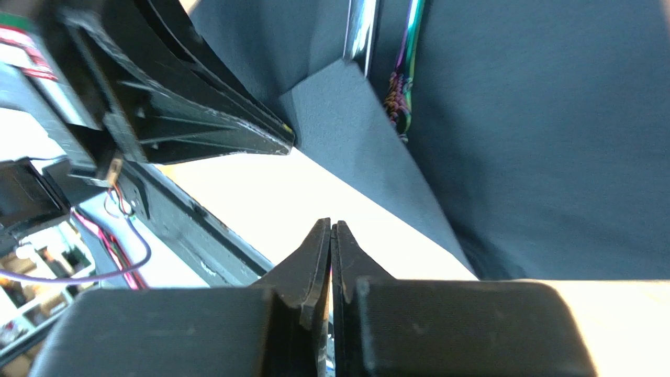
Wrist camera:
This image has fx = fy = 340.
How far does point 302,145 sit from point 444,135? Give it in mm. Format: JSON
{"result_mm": 88}
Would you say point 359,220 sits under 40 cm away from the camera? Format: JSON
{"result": true}
